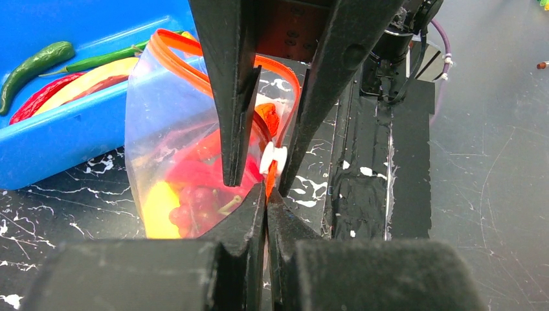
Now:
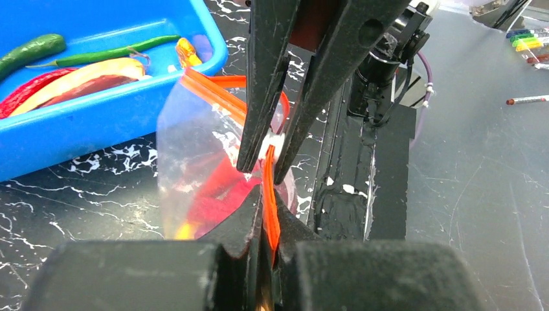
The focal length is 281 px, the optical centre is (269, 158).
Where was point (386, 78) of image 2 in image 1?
[399, 52]
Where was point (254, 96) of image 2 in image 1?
moved
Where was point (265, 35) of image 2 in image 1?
moved
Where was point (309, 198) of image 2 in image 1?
[325, 184]
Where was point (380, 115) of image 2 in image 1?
[396, 92]
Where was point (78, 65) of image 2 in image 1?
[87, 69]
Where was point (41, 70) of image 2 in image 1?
[52, 77]
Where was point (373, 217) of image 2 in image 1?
[394, 199]
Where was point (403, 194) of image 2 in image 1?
[425, 172]
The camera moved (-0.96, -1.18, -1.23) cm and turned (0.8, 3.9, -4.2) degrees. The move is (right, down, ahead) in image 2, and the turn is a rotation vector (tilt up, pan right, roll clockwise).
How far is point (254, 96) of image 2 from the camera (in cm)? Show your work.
Match in image 1: it moved, so can't triangulate
Depth by eye: about 11.3 cm
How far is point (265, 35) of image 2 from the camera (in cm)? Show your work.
Match in image 1: it moved, so can't triangulate
Depth by eye: about 10.0 cm
